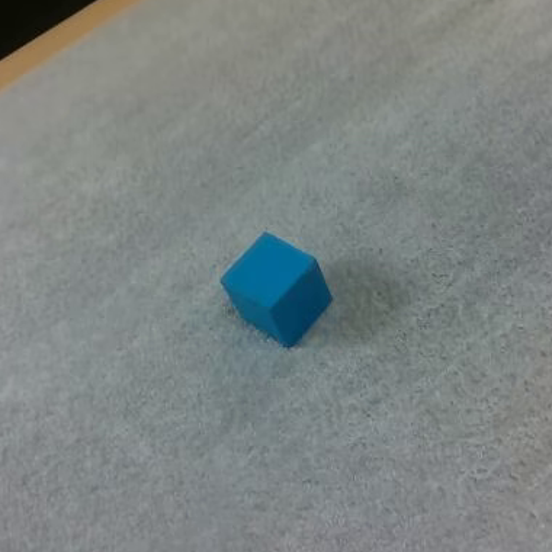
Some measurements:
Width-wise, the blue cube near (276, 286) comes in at 53 millimetres.
